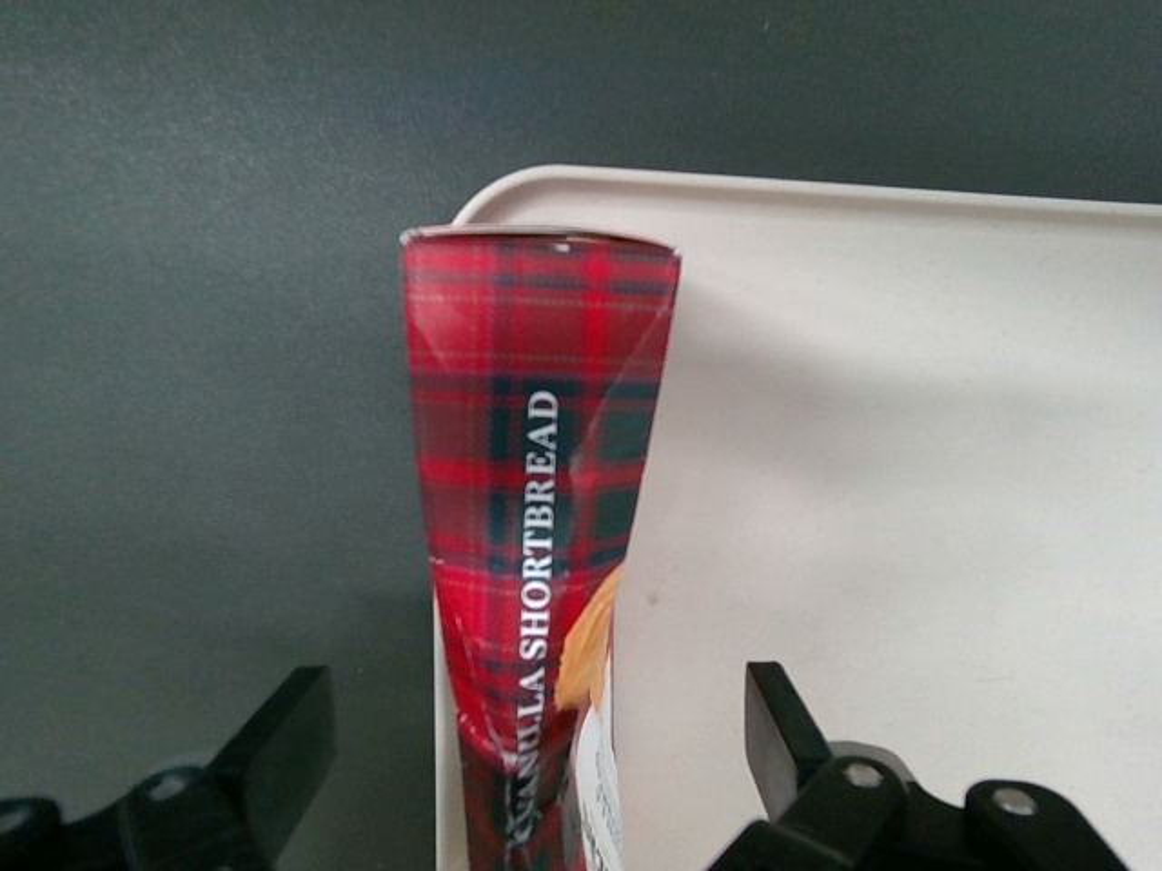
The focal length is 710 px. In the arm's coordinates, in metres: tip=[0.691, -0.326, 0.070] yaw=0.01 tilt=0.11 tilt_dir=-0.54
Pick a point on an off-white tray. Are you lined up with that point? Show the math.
Off-white tray: at (908, 456)
Spot straight below the gripper: (533, 670)
Gap right in the picture ≈ 0.123 m
Gap up in the picture ≈ 0.032 m
Picture right, in the arm's axes = (cos(yaw), sin(yaw)) = (cos(0.01), sin(0.01)) = (1.000, 0.010)
Picture up, in the arm's axes = (-sin(yaw), cos(yaw)) = (-0.010, 1.000)
Move = gap right × picture right + gap up × picture up = 0.123 × (1.000, 0.010) + 0.032 × (-0.010, 1.000) = (0.123, 0.033) m
Target = tip + move = (0.691, -0.326) + (0.123, 0.033) = (0.814, -0.293) m
Length of the move = √(0.123² + 0.033²) = 0.127 m
Lined up (within 0.02 m)? 0.127 ≥ 0.02, so no
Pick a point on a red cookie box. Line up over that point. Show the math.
Red cookie box: at (534, 456)
Spot straight below the gripper: (533, 670)
Gap right in the picture ≈ 0.002 m
Gap up in the picture ≈ 0.062 m
Picture right, in the arm's axes = (cos(yaw), sin(yaw)) = (cos(0.01), sin(0.01)) = (1.000, 0.010)
Picture up, in the arm's axes = (-sin(yaw), cos(yaw)) = (-0.010, 1.000)
Move = gap right × picture right + gap up × picture up = 0.002 × (1.000, 0.010) + 0.062 × (-0.010, 1.000) = (0.001, 0.062) m
Target = tip + move = (0.691, -0.326) + (0.001, 0.062) = (0.692, -0.264) m
Length of the move = √(0.001² + 0.062²) = 0.062 m
Lined up to begin with (within 0.02 m)? 0.062 ≥ 0.02, so no
